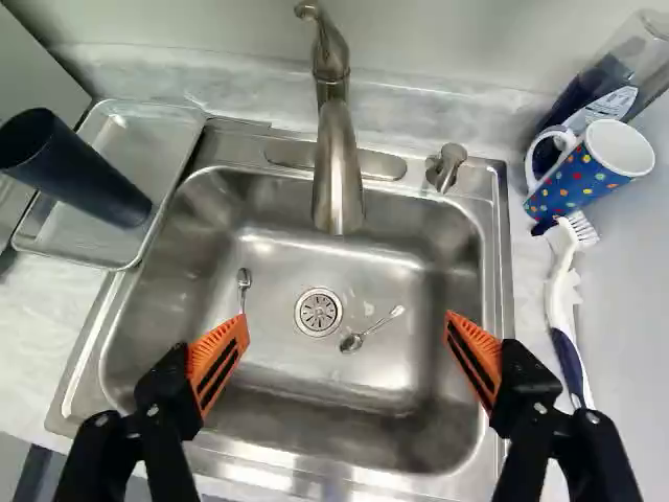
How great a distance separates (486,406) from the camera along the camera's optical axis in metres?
0.13

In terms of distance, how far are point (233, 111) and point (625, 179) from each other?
24.40 inches

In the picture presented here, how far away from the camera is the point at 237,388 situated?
41.8 cm

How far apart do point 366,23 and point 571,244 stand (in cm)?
43.5

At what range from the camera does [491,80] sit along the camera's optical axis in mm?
389

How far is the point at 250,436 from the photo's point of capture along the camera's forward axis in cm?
33.1

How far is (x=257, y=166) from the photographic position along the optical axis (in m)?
0.46

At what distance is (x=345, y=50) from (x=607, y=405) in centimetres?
52.2

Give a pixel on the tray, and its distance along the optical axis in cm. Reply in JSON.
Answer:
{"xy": [158, 128], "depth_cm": 48.2}

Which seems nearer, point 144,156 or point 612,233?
point 612,233

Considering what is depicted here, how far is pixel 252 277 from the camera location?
0.54 m

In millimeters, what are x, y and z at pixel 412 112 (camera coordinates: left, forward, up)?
(-119, 431, 258)

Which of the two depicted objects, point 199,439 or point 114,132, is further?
point 114,132

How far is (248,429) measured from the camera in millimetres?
343

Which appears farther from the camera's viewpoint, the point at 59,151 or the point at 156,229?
the point at 156,229

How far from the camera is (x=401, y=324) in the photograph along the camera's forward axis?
0.48m

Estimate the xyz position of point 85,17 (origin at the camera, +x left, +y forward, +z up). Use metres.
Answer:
(0.425, 0.379, 0.401)

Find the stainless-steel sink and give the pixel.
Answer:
(315, 370)

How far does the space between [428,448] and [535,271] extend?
0.31m
